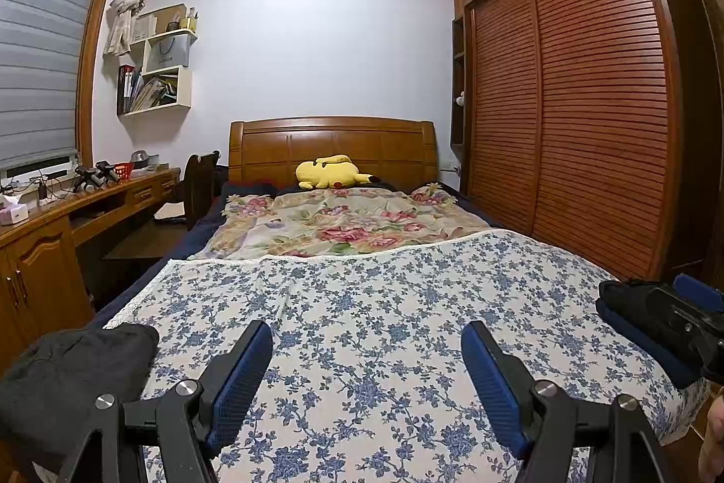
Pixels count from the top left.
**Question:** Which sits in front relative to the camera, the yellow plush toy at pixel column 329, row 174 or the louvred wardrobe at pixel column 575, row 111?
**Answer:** louvred wardrobe

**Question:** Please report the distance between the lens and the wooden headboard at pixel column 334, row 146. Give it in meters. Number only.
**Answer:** 1.949

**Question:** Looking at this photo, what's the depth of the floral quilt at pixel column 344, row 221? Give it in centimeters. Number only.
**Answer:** 137.5

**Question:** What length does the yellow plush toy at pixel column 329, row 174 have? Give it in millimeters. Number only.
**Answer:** 376

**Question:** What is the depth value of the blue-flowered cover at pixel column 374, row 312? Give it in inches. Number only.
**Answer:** 26.9

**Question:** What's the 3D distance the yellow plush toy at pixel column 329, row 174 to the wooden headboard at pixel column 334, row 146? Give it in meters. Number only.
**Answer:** 0.270

